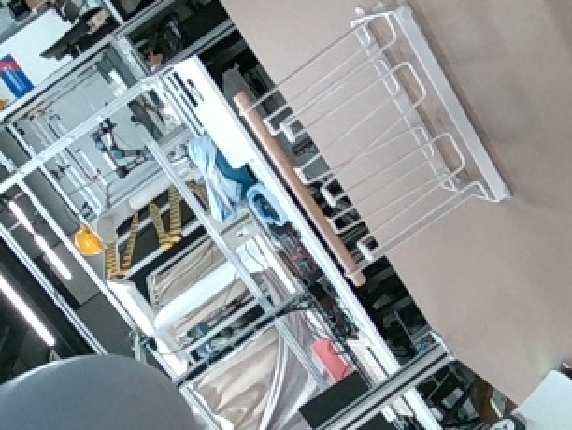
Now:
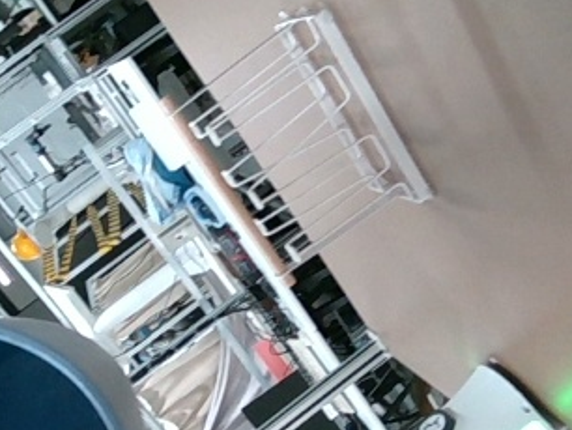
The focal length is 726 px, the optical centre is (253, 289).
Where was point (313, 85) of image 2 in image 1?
[388, 82]
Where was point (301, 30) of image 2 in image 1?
[378, 27]
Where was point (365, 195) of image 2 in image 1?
[438, 194]
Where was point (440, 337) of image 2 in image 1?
[509, 340]
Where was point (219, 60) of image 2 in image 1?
[292, 58]
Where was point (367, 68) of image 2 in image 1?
[445, 64]
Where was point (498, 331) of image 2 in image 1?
out of view
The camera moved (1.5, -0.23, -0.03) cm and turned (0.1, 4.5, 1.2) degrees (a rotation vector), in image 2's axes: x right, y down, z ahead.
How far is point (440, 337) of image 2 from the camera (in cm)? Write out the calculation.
Same point in image 1: (509, 340)
Lens distortion: small
With the camera's turn undone = (509, 340) rotated by (-0.1, -4.5, -1.2) degrees = (448, 335)
Shift in x = 448 - 440 = 8 px, too small to triangulate
Depth by eye ≈ 119.4 cm
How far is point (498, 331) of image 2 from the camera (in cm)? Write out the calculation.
Same point in image 1: out of view, so can't triangulate
Depth by eye ≈ 92.0 cm
